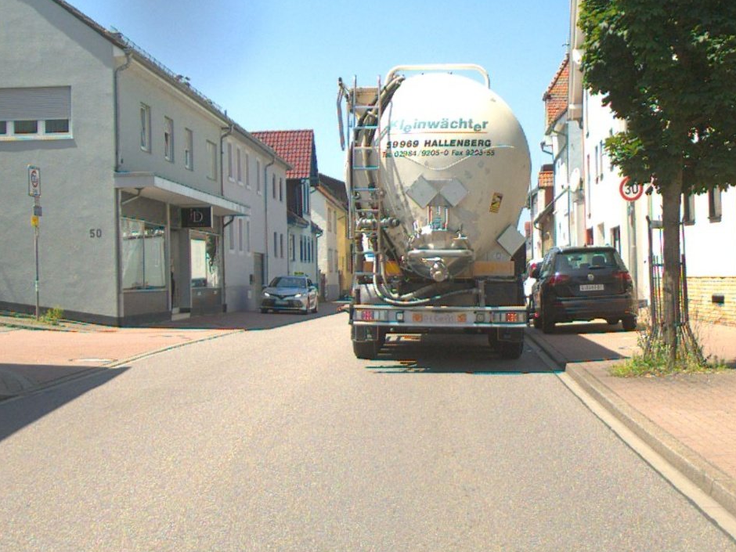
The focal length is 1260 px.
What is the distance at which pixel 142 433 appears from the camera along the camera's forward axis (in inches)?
443

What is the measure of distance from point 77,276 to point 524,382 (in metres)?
19.4

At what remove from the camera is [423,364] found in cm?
1761

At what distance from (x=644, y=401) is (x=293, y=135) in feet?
209

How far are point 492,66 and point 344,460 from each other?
8.60 metres

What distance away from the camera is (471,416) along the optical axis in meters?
11.7

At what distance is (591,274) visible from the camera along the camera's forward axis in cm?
2403

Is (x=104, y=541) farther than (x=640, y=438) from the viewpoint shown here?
No

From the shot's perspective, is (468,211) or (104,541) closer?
(104,541)

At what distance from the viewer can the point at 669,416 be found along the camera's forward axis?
10868mm

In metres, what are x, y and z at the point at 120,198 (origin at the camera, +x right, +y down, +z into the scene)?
(-6.22, -1.87, 32.03)

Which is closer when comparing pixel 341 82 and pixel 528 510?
pixel 528 510

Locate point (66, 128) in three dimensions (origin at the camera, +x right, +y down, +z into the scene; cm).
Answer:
(-775, -363, 3259)

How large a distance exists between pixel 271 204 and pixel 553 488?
52.3m

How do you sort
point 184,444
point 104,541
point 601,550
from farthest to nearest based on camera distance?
1. point 184,444
2. point 104,541
3. point 601,550

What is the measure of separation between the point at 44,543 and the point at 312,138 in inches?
2708

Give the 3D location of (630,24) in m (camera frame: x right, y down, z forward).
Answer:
(2.95, -2.69, 14.07)

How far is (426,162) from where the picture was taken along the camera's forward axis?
1604 centimetres

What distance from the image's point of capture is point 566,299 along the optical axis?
2407 centimetres

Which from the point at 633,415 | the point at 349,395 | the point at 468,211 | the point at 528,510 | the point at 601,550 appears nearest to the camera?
the point at 601,550

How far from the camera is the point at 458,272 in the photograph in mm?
16438

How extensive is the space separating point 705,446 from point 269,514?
3.57 meters

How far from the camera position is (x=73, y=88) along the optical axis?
31.9 meters
